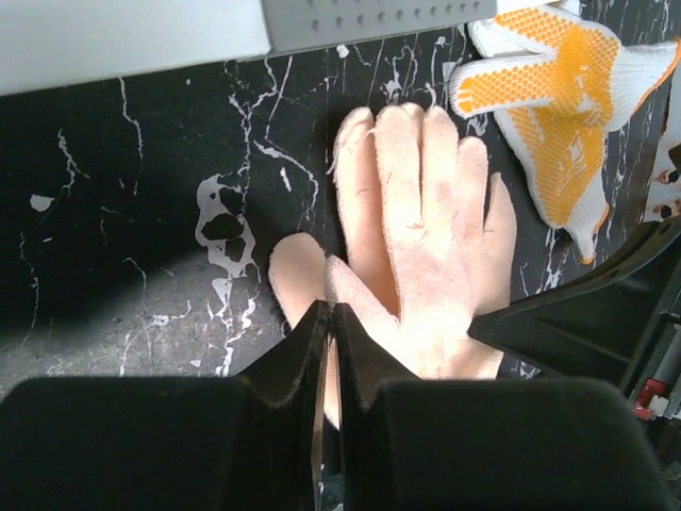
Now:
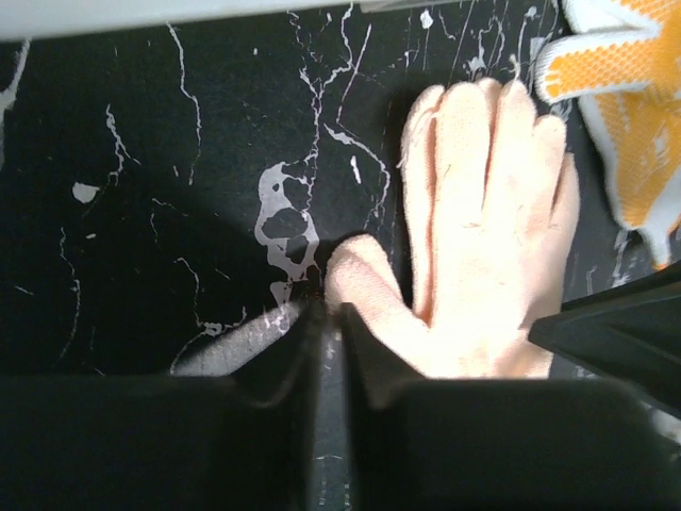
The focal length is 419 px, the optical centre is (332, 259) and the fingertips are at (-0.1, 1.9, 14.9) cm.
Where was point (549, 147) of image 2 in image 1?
[474, 163]
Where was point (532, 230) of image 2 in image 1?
[469, 235]
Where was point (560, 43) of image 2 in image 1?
[469, 66]
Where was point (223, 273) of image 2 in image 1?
[168, 270]
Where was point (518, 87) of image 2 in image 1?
[439, 111]
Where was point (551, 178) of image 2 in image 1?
[480, 189]
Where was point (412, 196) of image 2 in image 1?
[344, 200]
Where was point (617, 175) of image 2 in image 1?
[537, 179]
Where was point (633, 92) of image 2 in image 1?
[540, 106]
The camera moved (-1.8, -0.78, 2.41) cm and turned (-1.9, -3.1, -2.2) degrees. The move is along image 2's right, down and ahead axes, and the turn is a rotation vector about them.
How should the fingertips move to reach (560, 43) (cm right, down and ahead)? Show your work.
Same point in image 1: (469, 66)
Lens distortion: small
Corrected for the turn = (469, 66) rotated by (1.9, 3.1, 2.2) degrees = (505, 51)
Parallax in x = 505 - 560 = -55 px
Pixels from centre = 505 - 332 = 173 px
Depth = (focal length * move right - pixels from centre * move ahead) / parallax = (419 * (-1.8) - 173 * 2.41) / (-55) = (-754.2 - 416.93) / (-55) = -1171.13 / (-55) = 21.3 cm
Right of the camera: about 11.8 cm
Down from the camera: about -11.2 cm
Offset = (right, down, depth) - fingertips = (11.8, -11.2, 21.3) - (-0.1, 1.9, 14.9) = (11.9, -13.1, 6.4) cm
Is that point where the fingertips would close? no
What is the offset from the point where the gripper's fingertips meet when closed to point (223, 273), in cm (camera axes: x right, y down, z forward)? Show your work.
Same point in image 1: (168, 270)
Lens distortion: small
Corrected for the turn = (168, 270) rotated by (1.9, 3.1, 2.2) degrees = (194, 250)
Parallax in x = 194 - 223 = -29 px
Pixels from centre = 194 - 332 = -138 px
Depth = (focal length * move right - pixels from centre * move ahead) / parallax = (419 * (-1.8) - (-138) * 2.41) / (-29) = (-754.2 - (-332.58)) / (-29) = -421.62 / (-29) = 14.5 cm
Right of the camera = (x - centre x) * depth / focal length = (223 - 332) * 14.5 / 419 = -3.8 cm
Down from the camera = (y - centre y) * depth / focal length = (273 - 259) * 14.5 / 419 = 0.5 cm
Offset = (right, down, depth) - fingertips = (-3.8, 0.5, 14.5) - (-0.1, 1.9, 14.9) = (-3.7, -1.4, -0.4) cm
Is that point where the fingertips would close? maybe
